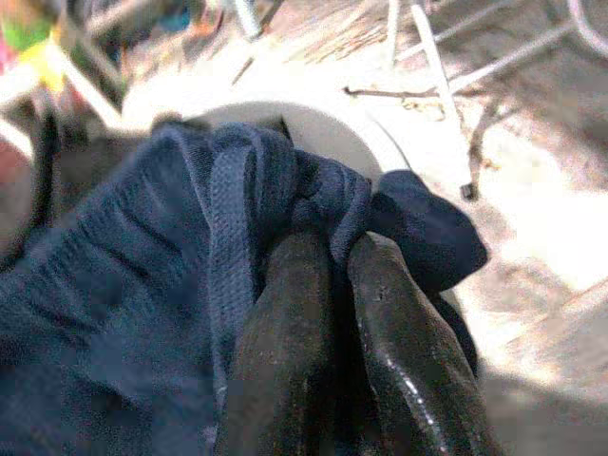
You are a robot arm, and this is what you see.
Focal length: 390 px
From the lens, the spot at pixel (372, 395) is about 2.5 inches away.
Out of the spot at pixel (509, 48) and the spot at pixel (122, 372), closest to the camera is the spot at pixel (122, 372).
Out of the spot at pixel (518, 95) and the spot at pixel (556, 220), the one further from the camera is the spot at pixel (518, 95).
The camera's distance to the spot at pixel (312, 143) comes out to 11.0 inches.
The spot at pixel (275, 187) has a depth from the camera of 3.5 inches.
